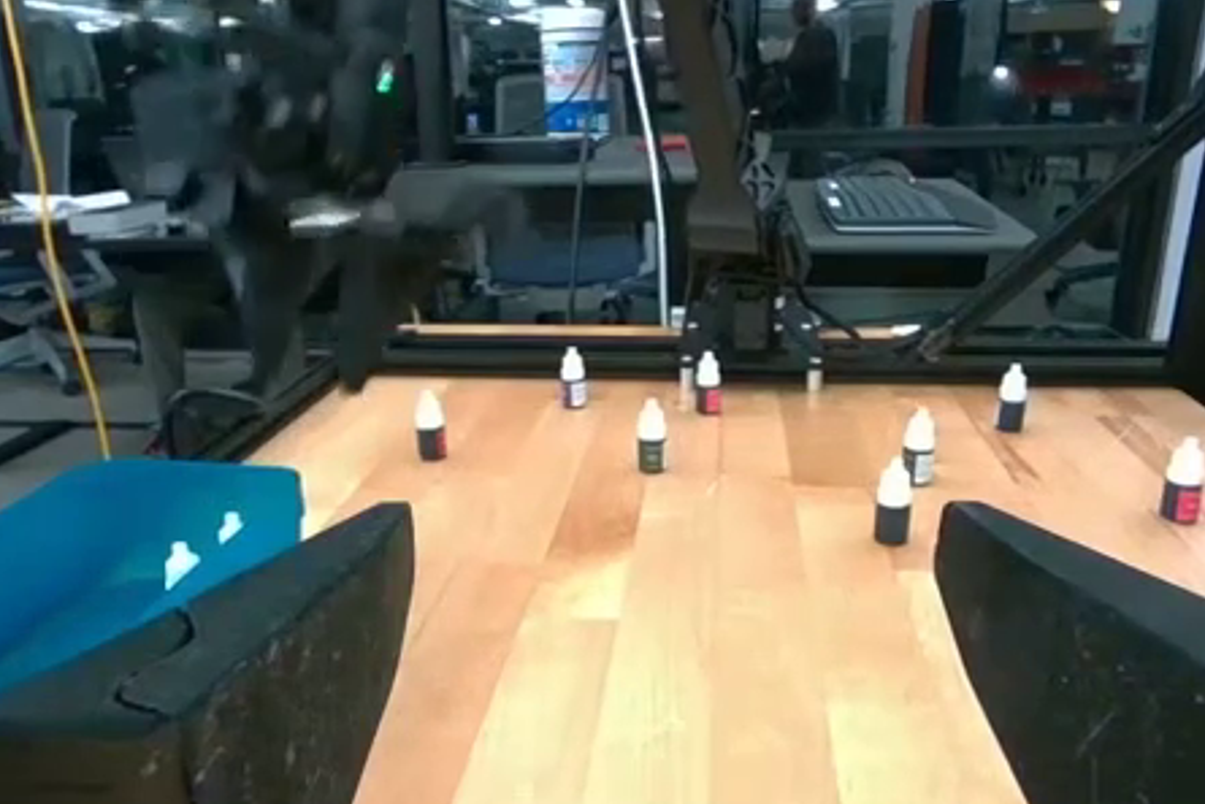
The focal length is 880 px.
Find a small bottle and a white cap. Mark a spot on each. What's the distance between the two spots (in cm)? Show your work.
Small bottle: at (1179, 504), depth ≈ 49.9 cm
White cap: at (897, 477), depth ≈ 49.5 cm
Difference across the image ≈ 16.5 cm
Depth difference = 49.9 − 49.5 = 0.4 cm
Total distance = √(difference across the image² + depth difference²) = √(16.5² + 0.4²) = 16.5 cm
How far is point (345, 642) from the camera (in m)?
0.085
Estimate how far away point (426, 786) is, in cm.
32.5
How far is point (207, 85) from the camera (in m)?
0.326
